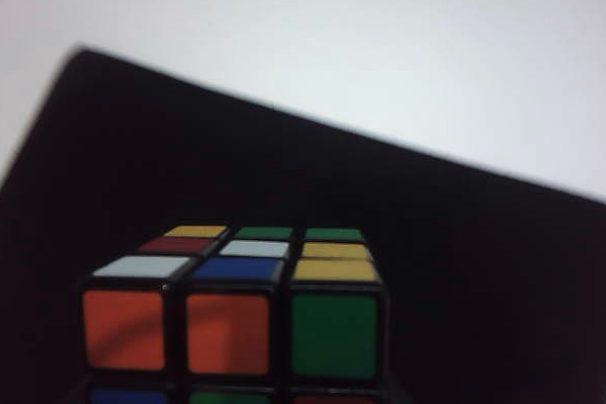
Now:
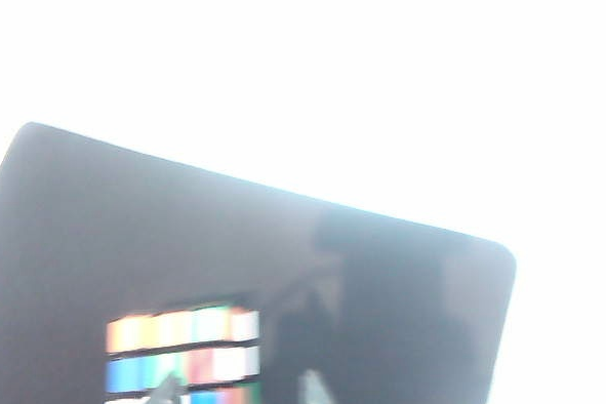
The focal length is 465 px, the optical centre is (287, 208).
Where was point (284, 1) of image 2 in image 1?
out of view
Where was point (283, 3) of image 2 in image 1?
out of view
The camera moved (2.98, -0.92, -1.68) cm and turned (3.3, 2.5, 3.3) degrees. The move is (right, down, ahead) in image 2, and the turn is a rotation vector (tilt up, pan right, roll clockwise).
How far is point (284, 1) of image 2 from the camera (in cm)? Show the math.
Same point in image 1: out of view, so can't triangulate
Depth ≈ 32.7 cm
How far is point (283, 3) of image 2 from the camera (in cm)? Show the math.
Same point in image 1: out of view, so can't triangulate
Depth ≈ 32.7 cm
